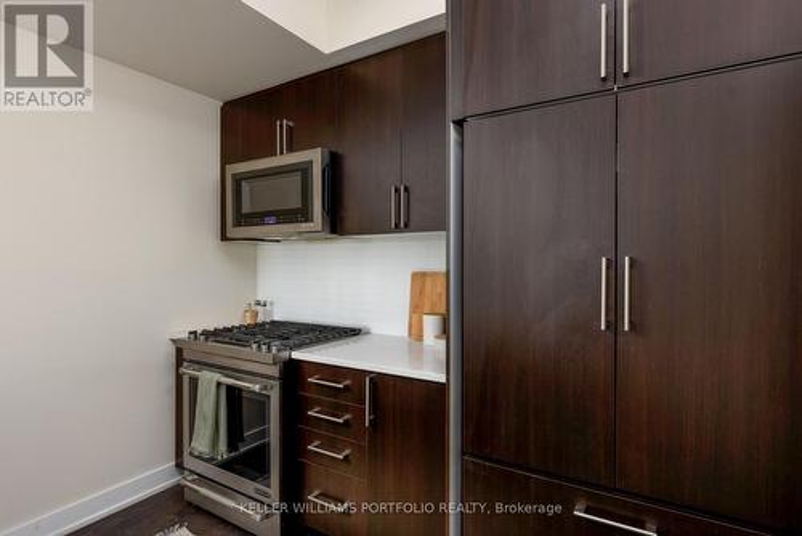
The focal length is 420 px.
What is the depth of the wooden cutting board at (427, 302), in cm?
226.6
